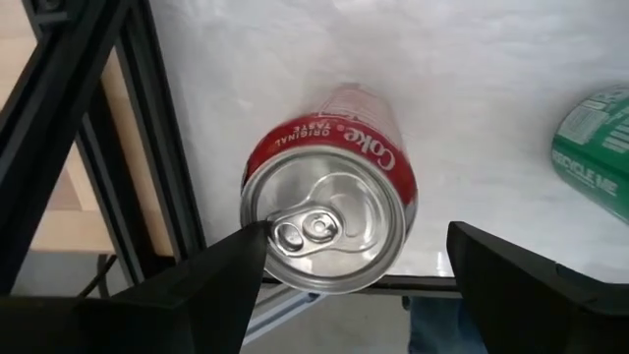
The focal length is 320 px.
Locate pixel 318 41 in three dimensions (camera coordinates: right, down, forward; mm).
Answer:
(1, -86, 197)

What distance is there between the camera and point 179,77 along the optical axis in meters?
0.220

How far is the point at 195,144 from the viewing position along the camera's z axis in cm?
23.9

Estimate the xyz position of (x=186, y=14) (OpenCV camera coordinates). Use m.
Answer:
(-0.084, -0.106, 0.202)

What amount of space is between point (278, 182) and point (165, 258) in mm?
244

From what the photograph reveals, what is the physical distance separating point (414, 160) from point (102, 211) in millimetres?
252

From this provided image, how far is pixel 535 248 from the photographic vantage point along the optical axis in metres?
0.231

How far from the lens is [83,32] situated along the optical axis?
0.158m

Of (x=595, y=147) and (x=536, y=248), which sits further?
(x=536, y=248)

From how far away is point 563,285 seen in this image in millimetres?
61

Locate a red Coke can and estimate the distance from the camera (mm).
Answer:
[332, 192], 101 mm

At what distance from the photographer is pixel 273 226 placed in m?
0.105

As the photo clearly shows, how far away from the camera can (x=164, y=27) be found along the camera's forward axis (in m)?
0.207

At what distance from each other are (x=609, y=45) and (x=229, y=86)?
227 millimetres

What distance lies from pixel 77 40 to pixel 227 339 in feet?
0.540

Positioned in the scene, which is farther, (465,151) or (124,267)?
(124,267)

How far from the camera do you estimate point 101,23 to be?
0.168 m

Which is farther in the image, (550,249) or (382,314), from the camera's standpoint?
(382,314)
